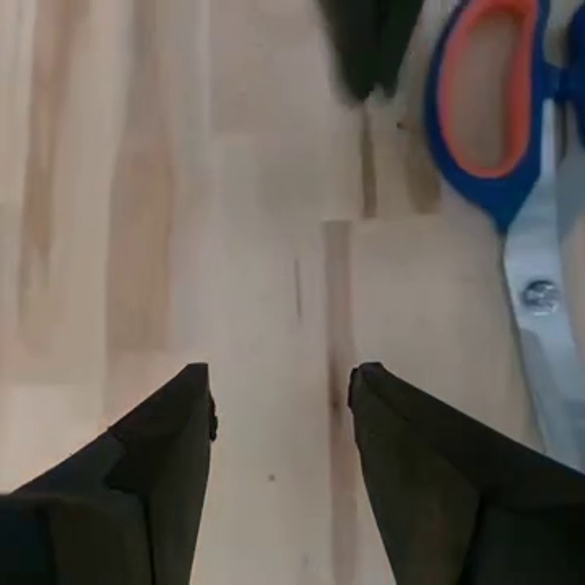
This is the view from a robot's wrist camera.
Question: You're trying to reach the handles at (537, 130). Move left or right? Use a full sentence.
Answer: To line up with the handles at (537, 130), the gripper must shift right.

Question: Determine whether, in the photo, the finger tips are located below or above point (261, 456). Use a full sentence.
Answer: In the photo, the finger tips are above point (261, 456).

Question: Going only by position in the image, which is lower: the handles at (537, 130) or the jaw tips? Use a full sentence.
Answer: The jaw tips are lower in the image.

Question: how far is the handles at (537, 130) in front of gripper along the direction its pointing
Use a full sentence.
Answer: Counting only the direction the gripper points, the handles at (537, 130) are ahead of the jaw tips by 9 cm.

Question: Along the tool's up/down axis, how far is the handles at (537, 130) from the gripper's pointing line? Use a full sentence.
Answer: In the tool frame, the up-or-down offset from the tool line to the handles at (537, 130) is 4 cm up.

